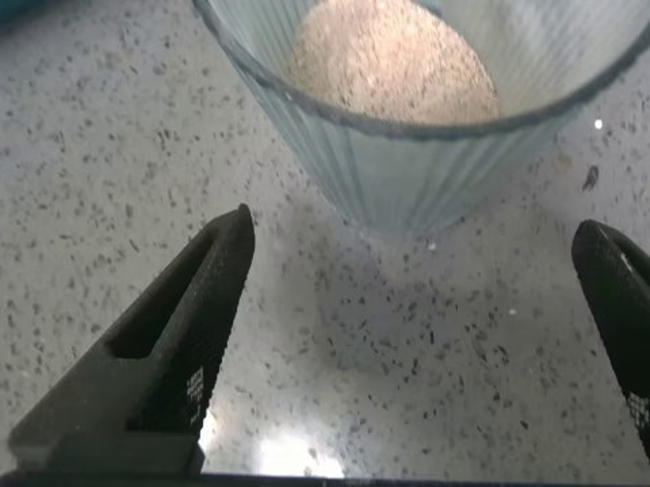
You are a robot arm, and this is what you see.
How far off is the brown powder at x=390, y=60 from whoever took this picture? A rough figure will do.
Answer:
0.14 meters
